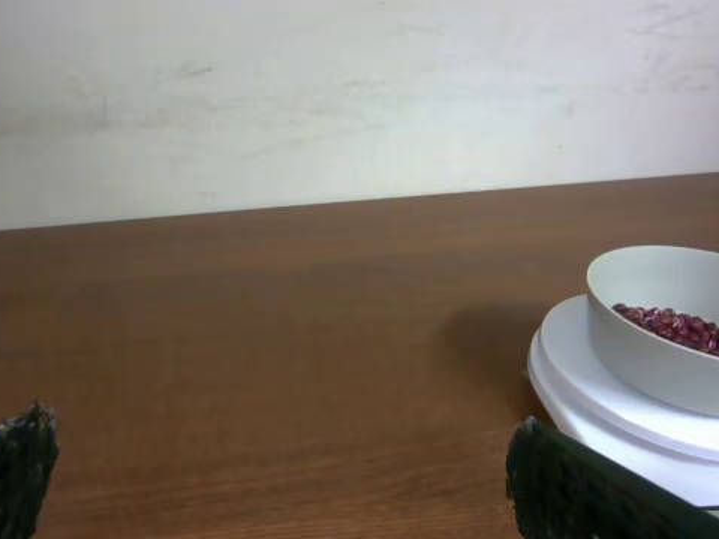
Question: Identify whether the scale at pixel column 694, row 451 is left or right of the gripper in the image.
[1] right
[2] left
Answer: [1] right

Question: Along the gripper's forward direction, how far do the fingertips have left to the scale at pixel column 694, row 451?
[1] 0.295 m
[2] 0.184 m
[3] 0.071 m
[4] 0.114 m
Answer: [4] 0.114 m

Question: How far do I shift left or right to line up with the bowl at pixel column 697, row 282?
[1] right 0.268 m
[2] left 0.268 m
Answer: [1] right 0.268 m

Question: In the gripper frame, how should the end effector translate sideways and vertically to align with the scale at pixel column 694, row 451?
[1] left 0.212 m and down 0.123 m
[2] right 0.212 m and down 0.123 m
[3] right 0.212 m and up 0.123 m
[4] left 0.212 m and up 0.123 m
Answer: [2] right 0.212 m and down 0.123 m

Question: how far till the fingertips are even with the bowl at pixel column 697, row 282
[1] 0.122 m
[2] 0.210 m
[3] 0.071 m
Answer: [2] 0.210 m

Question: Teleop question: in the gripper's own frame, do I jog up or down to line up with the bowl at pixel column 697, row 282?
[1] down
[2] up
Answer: [1] down

